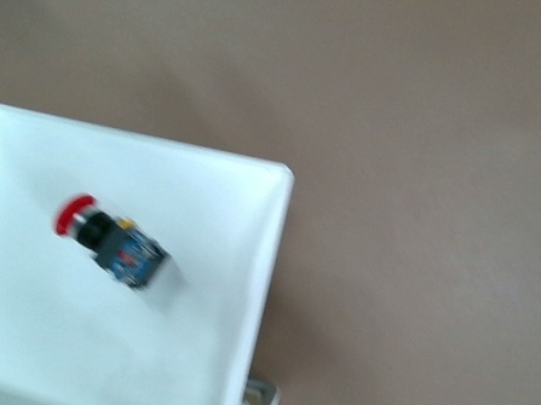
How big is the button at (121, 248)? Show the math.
Actual size ≈ 8.2 cm
Endpoints: (67, 206), (155, 275)
Size in the image = √((155 - 67)² + (275 - 206)²) = 112 px
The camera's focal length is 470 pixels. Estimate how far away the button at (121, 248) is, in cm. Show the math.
Depth = focal length × actual size / size in the image = 470 × 8.2 / 112 = 34.4 cm
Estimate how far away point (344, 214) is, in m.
0.496
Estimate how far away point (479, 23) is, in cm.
47.6
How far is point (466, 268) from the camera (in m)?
0.484
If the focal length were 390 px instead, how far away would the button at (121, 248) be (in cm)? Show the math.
Depth = focal length × actual size / size in the image = 390 × 8.2 / 112 = 28.6 cm
